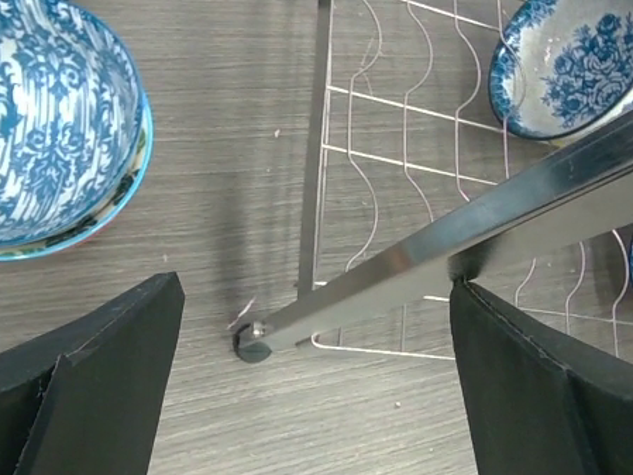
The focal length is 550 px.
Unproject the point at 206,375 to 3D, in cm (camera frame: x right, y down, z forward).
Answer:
(-6.3, 7.9, 31.8)

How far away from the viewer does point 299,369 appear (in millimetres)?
335

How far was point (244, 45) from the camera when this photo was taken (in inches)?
15.02

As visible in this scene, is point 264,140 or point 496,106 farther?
point 496,106

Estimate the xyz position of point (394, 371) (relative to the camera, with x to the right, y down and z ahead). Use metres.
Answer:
(0.049, 0.085, 0.354)

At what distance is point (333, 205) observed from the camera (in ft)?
1.217

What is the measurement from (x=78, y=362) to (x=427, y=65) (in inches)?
15.49

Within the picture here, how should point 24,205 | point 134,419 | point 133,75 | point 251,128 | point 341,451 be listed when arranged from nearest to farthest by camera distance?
point 134,419, point 133,75, point 24,205, point 341,451, point 251,128

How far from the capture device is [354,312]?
0.653ft

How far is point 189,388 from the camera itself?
31.3 cm

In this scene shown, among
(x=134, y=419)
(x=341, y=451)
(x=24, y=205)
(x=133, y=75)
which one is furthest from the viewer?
(x=341, y=451)

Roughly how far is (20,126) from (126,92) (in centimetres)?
6.7

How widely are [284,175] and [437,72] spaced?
15.9cm

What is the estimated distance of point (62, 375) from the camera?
0.272 feet

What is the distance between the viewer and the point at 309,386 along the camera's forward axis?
0.334m

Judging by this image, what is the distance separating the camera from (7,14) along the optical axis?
0.252 metres

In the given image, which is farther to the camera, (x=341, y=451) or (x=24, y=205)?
(x=341, y=451)

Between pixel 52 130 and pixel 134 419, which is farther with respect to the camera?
pixel 52 130

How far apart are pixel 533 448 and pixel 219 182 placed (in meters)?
0.285

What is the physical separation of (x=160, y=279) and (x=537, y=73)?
0.344m

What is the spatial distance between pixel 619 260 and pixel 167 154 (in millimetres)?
355

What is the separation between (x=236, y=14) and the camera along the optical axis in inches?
15.21

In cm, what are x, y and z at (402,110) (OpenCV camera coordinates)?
(6.4, -9.5, 40.8)
